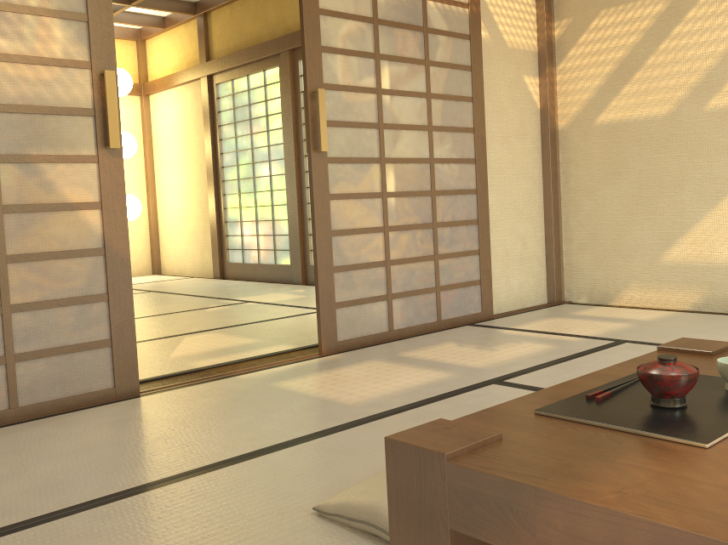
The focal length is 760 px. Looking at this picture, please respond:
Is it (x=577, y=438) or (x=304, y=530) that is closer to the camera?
(x=577, y=438)

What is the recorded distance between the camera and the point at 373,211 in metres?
3.91

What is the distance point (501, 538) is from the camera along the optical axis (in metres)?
1.02

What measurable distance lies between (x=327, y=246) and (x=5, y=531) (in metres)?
2.15

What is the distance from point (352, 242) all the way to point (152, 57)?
21.1 ft

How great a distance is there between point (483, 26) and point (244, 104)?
3.80 meters

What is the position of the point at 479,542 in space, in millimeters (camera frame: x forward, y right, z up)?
(1141, 174, -405)

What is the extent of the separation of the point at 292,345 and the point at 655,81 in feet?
8.80

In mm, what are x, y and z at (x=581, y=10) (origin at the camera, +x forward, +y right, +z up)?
(4818, 1410, 1703)

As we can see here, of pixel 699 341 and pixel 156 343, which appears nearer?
pixel 699 341

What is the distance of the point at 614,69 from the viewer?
468cm

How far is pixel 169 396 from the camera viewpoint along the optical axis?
9.91 ft

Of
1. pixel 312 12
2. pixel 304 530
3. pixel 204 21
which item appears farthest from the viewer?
pixel 204 21

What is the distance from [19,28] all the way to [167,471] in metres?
1.72

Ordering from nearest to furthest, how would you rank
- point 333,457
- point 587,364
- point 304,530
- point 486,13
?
point 304,530, point 333,457, point 587,364, point 486,13

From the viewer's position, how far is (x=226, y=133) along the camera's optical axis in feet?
26.7

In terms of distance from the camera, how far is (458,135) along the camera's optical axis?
14.2ft

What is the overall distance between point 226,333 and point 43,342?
1708 millimetres

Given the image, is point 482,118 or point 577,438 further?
point 482,118

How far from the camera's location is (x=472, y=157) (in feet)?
14.5

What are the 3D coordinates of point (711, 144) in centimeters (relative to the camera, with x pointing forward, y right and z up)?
(428, 200, 74)

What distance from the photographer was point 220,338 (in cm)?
435

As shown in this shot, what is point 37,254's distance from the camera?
282 centimetres
